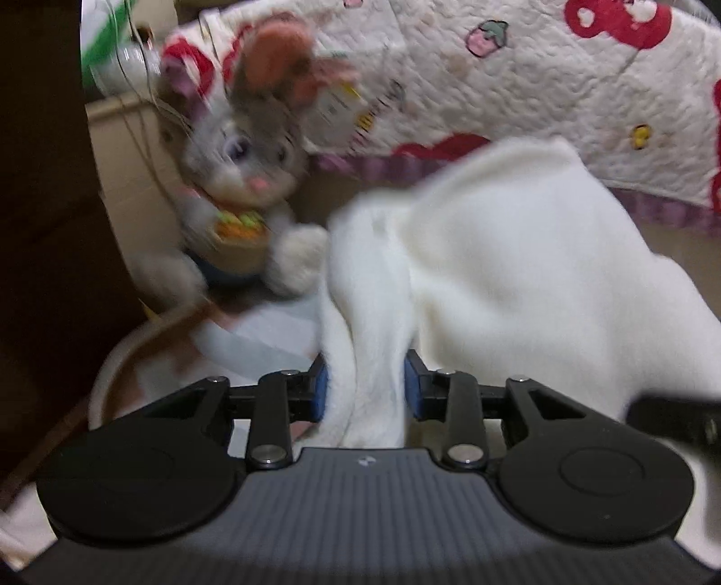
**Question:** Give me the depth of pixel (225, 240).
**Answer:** Maybe 42.0 cm.

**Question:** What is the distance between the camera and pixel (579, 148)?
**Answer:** Depth: 39.3 cm.

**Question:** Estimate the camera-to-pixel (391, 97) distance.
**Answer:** 48.1 cm from the camera.

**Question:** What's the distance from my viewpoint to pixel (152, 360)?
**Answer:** About 28.6 cm.

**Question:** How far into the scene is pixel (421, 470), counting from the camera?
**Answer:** It's about 5.7 cm away.

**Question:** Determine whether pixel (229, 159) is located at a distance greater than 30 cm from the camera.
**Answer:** Yes.

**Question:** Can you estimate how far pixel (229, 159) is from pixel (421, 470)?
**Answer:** Roughly 45.8 cm in a straight line.

